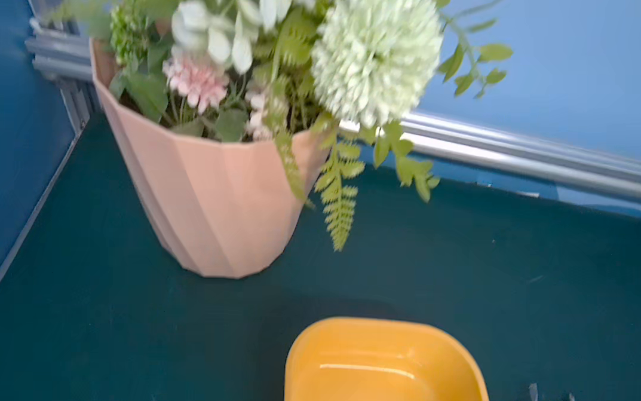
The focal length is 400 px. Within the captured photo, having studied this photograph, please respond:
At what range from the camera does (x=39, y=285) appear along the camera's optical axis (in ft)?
1.146

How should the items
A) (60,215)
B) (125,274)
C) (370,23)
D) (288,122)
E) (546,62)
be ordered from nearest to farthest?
(370,23) < (288,122) < (125,274) < (60,215) < (546,62)

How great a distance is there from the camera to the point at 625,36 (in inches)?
18.24

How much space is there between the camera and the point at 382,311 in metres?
0.401

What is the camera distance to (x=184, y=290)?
375 millimetres

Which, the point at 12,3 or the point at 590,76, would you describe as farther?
the point at 590,76

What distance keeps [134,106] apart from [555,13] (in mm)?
409

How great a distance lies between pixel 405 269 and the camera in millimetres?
437

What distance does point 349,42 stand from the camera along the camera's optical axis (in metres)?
0.226

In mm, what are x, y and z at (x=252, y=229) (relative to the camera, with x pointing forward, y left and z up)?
(331, 58, -24)

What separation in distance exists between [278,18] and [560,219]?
44.8 cm

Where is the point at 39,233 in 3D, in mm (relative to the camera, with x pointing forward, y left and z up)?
(382, 288, -32)

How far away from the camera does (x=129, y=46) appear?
0.275 m

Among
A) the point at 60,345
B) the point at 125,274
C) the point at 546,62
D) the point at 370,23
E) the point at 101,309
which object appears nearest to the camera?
the point at 370,23

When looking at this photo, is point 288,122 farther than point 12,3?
No

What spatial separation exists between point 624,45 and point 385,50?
36.9cm

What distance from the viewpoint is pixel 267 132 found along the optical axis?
0.284m

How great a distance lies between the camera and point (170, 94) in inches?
11.59

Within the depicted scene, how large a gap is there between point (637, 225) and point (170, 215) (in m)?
0.559

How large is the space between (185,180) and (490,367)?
32.4 cm

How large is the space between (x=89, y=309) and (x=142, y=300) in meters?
0.048

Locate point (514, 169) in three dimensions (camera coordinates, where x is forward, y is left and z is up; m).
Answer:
(0.482, -0.212, 0.027)

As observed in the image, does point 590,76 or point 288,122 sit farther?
point 590,76
